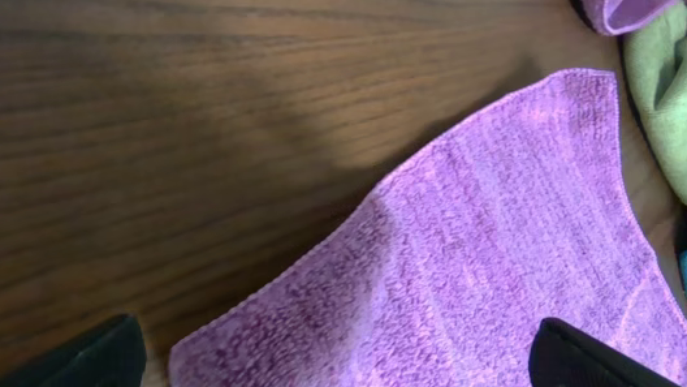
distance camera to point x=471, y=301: 7 inches
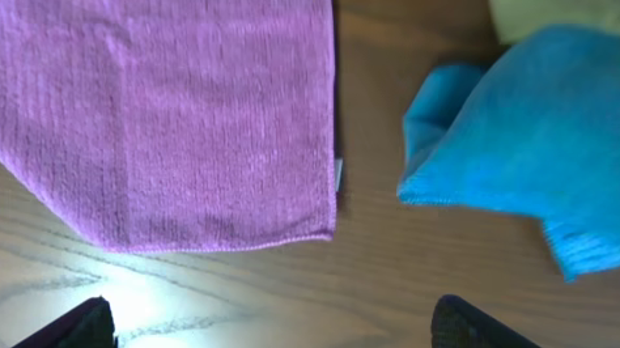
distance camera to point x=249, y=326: 11 inches
